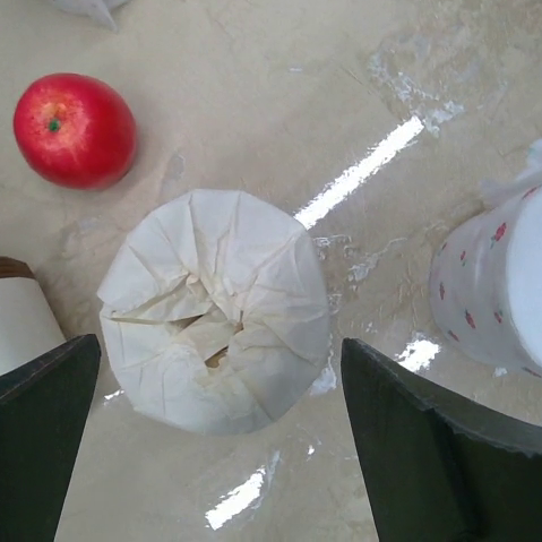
Q1. A horizontal scan of the image sees the cream-wrapped paper towel roll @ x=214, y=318 before the red apple. At which edge, right or left, does the scan finish?
A1. left

Q2. To slide the red apple to the nearest side edge of the photo, which way should it move, right or left?
A2. left

